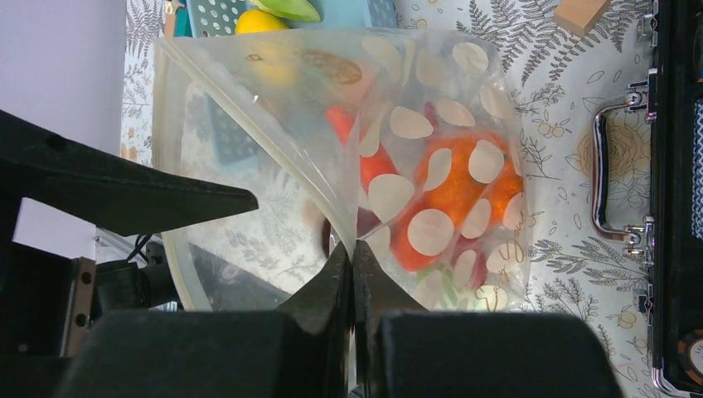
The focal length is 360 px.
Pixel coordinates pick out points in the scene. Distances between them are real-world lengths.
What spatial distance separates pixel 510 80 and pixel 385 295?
10.91 inches

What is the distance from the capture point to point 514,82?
0.985ft

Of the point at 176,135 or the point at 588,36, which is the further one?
the point at 588,36

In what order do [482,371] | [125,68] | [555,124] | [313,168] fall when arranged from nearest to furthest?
[482,371], [313,168], [555,124], [125,68]

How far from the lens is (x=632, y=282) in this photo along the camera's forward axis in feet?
0.881

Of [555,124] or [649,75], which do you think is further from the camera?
[555,124]

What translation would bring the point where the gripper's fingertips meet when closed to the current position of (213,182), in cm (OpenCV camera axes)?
(-6.4, -2.8, 1.5)

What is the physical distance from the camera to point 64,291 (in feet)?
0.540

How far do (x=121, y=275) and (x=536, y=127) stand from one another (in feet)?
1.708

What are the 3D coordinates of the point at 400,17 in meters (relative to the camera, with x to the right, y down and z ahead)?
(0.045, -0.181, 0.348)

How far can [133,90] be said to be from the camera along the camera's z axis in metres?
0.618

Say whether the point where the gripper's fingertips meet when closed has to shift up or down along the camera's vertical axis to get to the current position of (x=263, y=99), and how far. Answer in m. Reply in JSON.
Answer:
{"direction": "up", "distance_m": 0.055}

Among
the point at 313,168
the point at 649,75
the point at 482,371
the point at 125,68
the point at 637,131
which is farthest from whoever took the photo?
the point at 125,68

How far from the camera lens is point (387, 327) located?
3.6 centimetres

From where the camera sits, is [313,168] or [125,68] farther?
[125,68]

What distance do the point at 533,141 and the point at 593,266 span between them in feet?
0.362

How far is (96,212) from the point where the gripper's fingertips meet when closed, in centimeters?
11.4

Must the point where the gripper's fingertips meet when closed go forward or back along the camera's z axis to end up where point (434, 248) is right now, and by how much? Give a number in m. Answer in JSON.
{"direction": "forward", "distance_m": 0.044}

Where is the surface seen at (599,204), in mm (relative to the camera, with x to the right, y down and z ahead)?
(185, 1, 268)

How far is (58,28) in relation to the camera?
605 millimetres

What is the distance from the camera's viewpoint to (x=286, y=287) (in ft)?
0.623

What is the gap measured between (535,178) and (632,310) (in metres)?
0.122

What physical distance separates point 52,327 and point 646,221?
0.338 meters

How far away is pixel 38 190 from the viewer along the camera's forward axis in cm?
13.6

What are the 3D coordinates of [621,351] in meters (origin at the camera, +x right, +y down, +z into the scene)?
(0.208, 0.116, 0.276)

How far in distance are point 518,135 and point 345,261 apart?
0.779ft

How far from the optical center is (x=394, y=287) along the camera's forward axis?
95 millimetres
